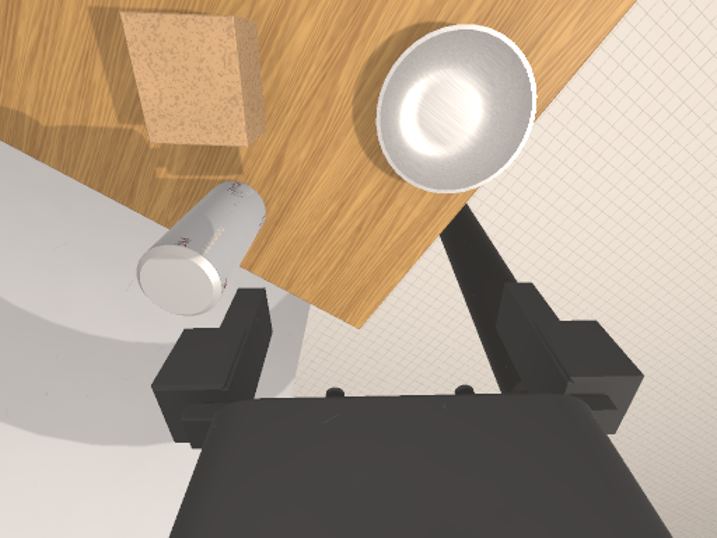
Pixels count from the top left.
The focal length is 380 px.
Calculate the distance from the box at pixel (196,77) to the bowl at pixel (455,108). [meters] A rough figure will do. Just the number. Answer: 0.19
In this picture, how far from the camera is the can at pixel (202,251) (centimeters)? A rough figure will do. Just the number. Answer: 24
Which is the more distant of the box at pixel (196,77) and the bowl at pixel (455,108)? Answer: bowl
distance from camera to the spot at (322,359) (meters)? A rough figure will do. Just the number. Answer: 1.27
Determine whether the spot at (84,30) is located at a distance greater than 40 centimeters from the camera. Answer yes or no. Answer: No
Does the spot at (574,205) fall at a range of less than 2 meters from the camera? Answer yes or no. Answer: Yes
